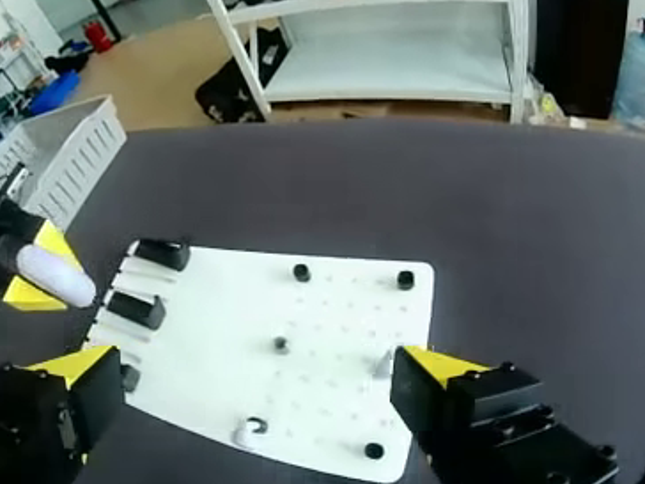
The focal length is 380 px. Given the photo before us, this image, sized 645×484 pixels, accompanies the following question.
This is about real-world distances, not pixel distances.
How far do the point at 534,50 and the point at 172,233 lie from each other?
1761 mm

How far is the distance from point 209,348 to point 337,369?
0.103 metres

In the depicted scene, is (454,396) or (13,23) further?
(13,23)

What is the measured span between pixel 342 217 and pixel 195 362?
0.175 m

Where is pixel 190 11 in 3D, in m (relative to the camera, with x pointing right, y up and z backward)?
(-1.253, 2.311, -3.065)

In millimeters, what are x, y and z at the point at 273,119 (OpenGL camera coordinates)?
(-217, 563, -1655)

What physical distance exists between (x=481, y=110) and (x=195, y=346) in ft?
4.924

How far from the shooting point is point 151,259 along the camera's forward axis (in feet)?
1.077

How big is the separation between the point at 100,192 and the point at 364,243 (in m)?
0.375

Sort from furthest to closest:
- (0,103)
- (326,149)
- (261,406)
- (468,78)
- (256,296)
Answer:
(0,103) → (468,78) → (326,149) → (256,296) → (261,406)

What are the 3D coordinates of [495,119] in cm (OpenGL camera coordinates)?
(72.1, 48.0, -136.1)

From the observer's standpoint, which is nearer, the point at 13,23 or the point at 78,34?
the point at 13,23

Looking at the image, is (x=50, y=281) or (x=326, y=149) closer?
(x=50, y=281)

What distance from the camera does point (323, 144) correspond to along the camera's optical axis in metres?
0.391

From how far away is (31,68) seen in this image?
302.4cm

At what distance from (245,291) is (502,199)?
234mm

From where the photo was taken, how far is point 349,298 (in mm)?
279

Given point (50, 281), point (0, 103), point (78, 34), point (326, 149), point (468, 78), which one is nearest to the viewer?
point (50, 281)

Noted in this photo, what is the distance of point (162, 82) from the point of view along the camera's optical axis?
2.366m

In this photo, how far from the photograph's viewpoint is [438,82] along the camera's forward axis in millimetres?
1356

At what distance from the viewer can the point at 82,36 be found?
329.5 centimetres

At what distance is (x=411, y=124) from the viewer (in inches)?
14.89

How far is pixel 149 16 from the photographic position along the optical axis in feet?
10.317
